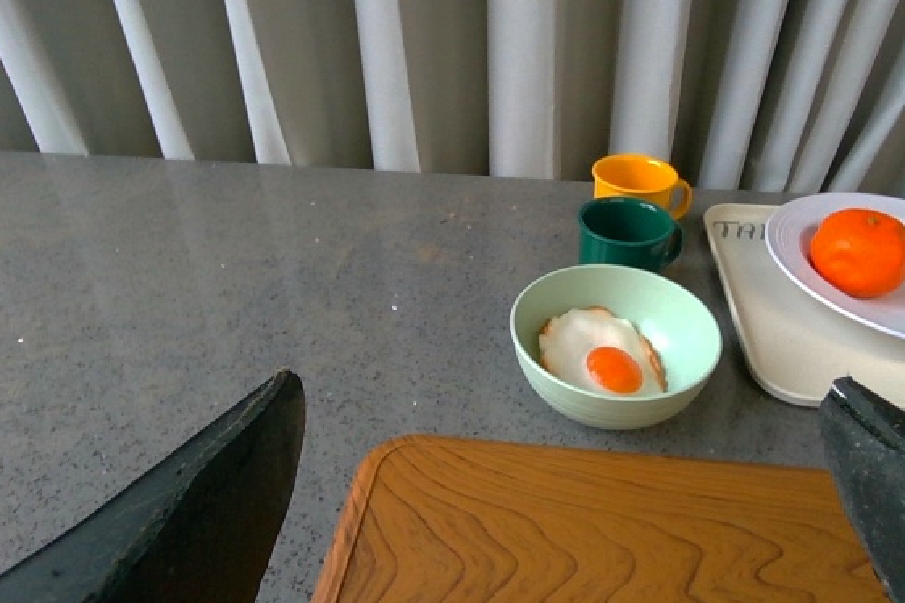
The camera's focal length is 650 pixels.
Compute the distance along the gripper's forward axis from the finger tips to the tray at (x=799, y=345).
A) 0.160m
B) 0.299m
B
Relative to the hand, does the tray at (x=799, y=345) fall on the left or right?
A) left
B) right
B
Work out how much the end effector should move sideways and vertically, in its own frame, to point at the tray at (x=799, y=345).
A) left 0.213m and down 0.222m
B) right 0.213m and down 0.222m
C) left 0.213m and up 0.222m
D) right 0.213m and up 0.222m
B
